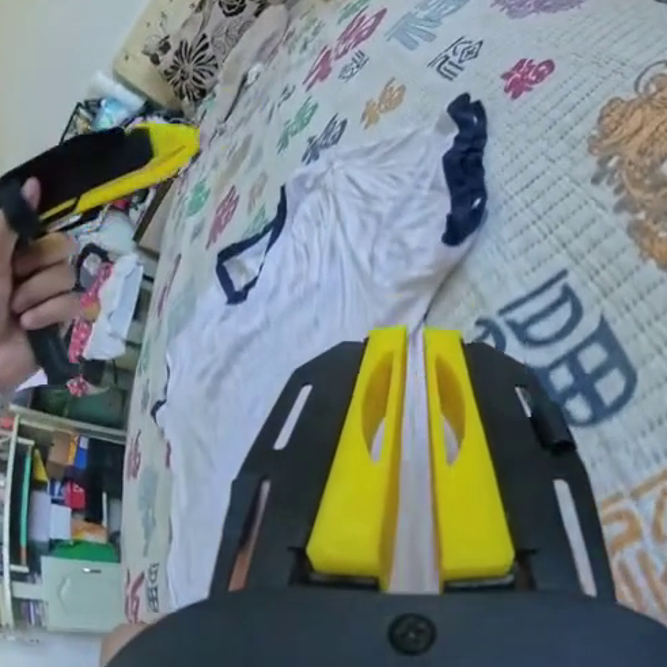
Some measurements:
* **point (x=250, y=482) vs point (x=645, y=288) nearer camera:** point (x=250, y=482)
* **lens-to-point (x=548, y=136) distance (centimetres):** 18
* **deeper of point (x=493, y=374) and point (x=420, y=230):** point (x=420, y=230)
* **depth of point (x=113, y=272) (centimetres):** 136
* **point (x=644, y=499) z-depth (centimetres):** 10
